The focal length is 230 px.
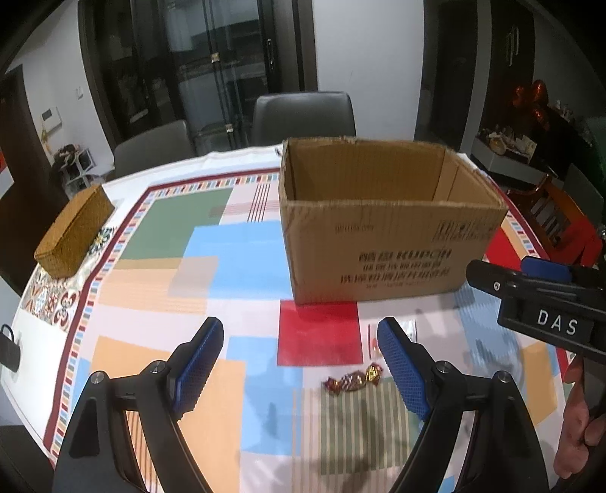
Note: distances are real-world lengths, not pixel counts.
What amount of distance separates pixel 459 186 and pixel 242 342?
0.341 meters

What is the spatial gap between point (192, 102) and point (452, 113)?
2837 mm

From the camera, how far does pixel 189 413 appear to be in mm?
200

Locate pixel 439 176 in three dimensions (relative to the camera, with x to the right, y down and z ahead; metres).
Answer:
(0.207, -0.121, 0.286)

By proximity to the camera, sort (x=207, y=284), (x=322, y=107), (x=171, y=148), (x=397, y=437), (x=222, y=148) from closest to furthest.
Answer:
(x=397, y=437)
(x=207, y=284)
(x=171, y=148)
(x=322, y=107)
(x=222, y=148)

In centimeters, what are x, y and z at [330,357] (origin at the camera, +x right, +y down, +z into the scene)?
(3.4, 11.0, 24.1)

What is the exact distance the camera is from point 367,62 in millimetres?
861

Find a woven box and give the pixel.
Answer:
[74,231]

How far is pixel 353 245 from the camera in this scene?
199 millimetres

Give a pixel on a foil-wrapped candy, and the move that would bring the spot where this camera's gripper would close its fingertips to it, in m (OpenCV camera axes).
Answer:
(354,381), offset (0.054, 0.089, 0.075)

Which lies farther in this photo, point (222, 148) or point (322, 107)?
point (222, 148)

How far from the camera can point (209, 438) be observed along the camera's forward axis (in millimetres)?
181

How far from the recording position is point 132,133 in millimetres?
1341

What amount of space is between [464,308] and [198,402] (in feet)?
1.171

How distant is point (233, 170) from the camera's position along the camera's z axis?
0.531 metres

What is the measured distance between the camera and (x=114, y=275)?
0.338m

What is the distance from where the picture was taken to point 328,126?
75.2cm

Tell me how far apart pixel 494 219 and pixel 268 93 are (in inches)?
54.82

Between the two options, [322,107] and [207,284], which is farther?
[322,107]
